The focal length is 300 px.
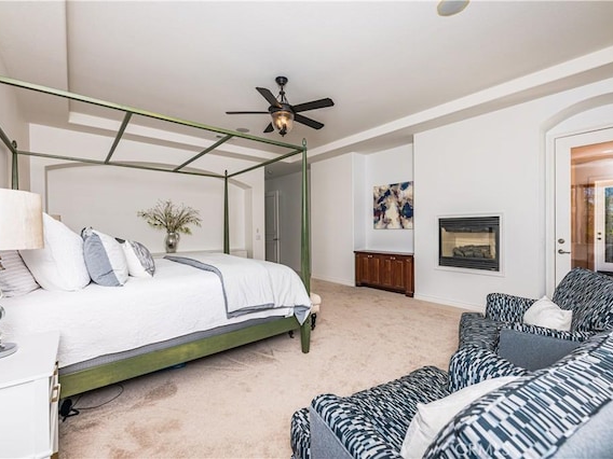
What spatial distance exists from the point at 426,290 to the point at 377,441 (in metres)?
4.08

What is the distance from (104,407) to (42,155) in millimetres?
2351

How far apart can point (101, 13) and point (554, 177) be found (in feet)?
15.4

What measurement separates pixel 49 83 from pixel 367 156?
4743 millimetres

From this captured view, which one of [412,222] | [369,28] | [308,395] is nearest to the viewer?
[308,395]

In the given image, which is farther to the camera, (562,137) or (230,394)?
(562,137)

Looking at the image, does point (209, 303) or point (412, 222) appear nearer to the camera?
point (209, 303)

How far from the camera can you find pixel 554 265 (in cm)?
351

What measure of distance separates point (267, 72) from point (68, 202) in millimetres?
3725

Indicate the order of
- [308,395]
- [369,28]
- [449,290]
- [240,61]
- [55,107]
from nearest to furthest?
[308,395] < [369,28] < [240,61] < [55,107] < [449,290]

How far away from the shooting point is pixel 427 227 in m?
4.50

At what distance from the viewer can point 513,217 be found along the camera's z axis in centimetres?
364

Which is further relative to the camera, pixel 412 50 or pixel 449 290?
pixel 449 290

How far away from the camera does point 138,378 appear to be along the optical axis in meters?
2.26

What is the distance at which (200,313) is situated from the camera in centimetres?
214

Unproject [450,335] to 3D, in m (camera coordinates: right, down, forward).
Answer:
(1.48, 1.09, 3.05)

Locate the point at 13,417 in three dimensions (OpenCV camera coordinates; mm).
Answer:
(-1059, 681, 1081)

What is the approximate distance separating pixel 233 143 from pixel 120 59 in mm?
2625

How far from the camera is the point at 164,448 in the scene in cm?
155

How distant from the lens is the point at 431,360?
2509 mm

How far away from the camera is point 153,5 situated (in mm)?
2106

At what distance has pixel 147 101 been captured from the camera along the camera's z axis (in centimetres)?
368

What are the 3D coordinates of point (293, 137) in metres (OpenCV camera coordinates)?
(-0.23, -1.58, 5.12)
